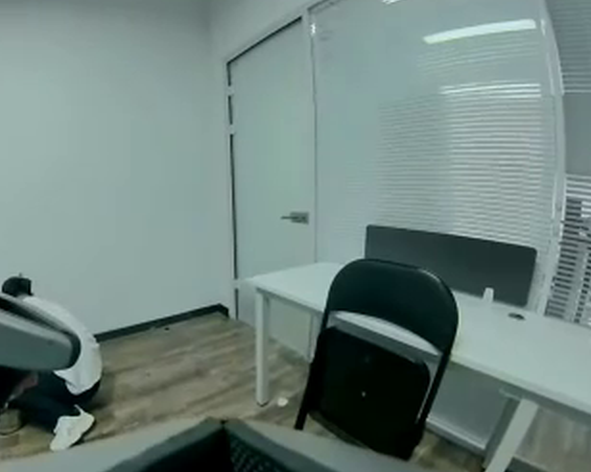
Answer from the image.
foreground pick, the surface at (265, 93) vs the surface at (453, 114): surface at (453, 114)
the surface at (465, 455) camera distance (meters): 1.13
estimated depth of the surface at (71, 142) (meters): 1.68
sensor-to-surface at (321, 187) distance (meters): 1.80
